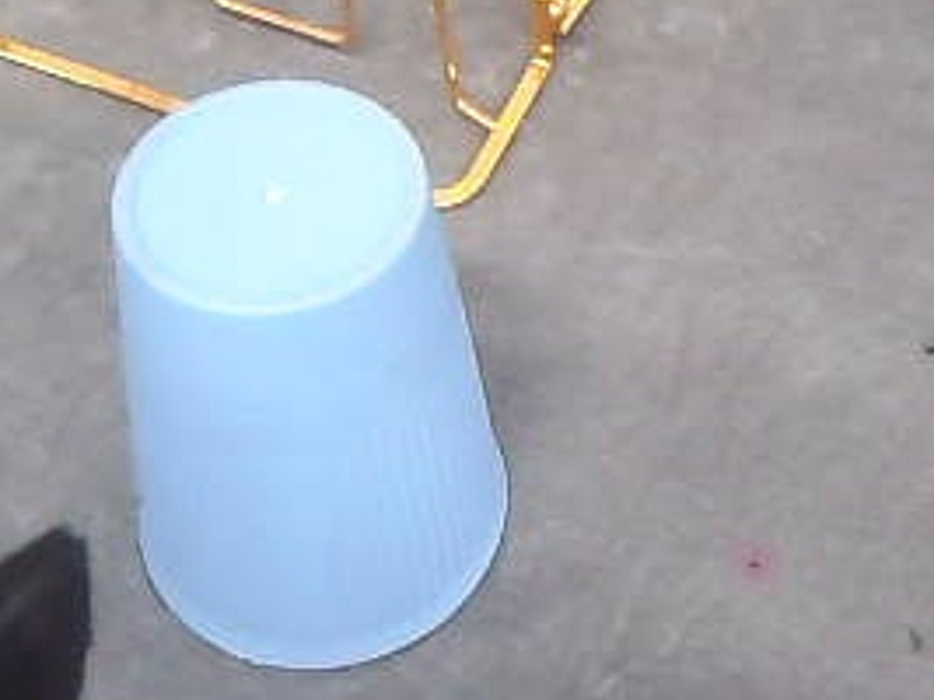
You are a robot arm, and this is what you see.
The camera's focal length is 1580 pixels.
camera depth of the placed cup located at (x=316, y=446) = 11 in.
